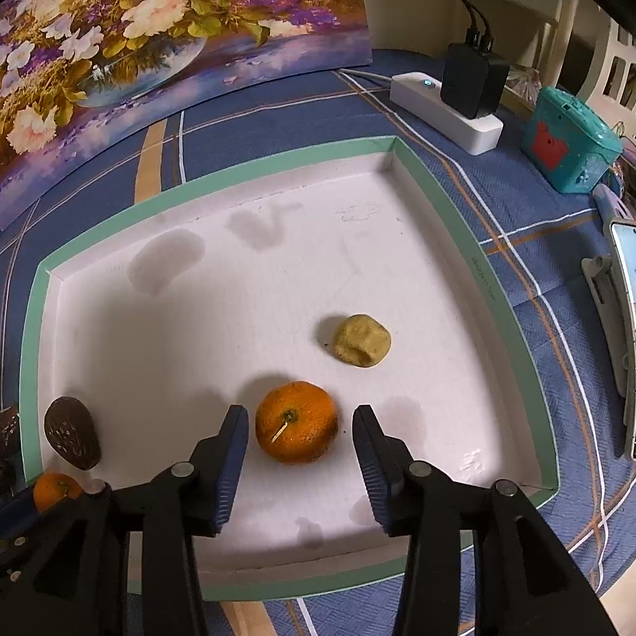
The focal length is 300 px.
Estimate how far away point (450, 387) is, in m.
0.135
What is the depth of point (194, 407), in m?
0.147
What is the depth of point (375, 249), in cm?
16.5
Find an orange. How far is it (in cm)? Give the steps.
Position in the image: (298, 414)
Edges: (294, 381), (297, 463)
Span in pixels = sqrt((297 - 294)^2 + (463 - 381)^2) = 82 px
Real span ≈ 3.3 cm
Distance from the camera = focal length * real span / span in pixels = 300 * 3.3 / 82 = 12.1 cm
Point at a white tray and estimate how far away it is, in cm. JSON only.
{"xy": [214, 292], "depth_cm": 16.8}
